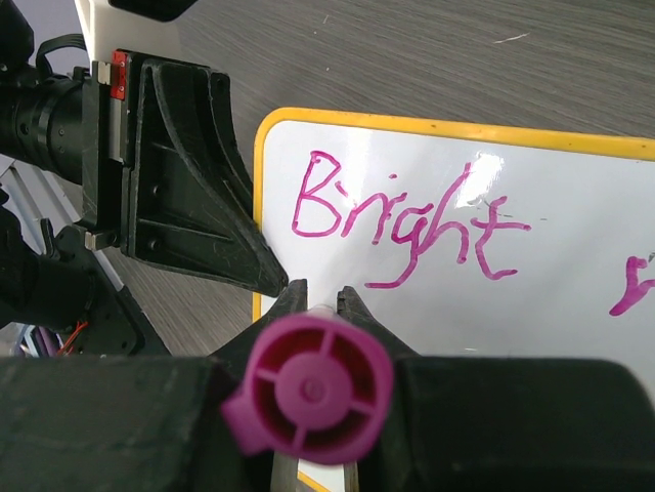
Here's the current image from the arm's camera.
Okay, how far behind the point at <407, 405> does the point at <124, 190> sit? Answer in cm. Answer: 15.5 cm.
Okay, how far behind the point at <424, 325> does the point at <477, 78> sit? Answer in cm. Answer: 14.2 cm.
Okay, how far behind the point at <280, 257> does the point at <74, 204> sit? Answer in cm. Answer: 26.4 cm.
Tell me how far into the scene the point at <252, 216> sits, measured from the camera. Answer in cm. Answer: 20.8 cm.
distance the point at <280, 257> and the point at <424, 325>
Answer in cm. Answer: 7.8 cm.
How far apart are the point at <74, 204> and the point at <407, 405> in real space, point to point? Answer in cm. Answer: 53.1 cm.
